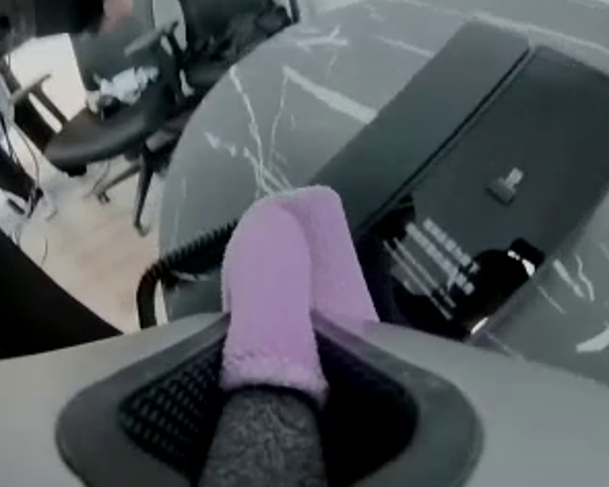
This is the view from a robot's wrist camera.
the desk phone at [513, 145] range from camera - 0.127 meters.
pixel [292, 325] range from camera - 0.100 meters.
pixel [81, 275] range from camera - 1.141 meters.
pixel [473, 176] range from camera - 0.136 meters.
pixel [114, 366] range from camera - 0.071 meters.
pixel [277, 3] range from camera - 1.175 meters.
